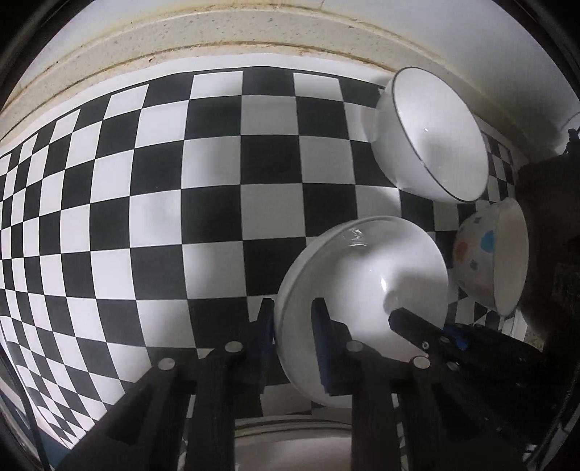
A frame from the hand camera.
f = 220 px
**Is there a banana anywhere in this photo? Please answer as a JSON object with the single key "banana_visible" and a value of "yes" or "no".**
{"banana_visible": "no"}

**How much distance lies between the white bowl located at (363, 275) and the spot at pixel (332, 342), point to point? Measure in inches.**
3.1 in.

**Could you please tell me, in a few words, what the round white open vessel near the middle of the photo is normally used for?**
Holding food or drink

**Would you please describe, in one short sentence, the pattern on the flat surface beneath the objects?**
It has a black and white checkered pattern.

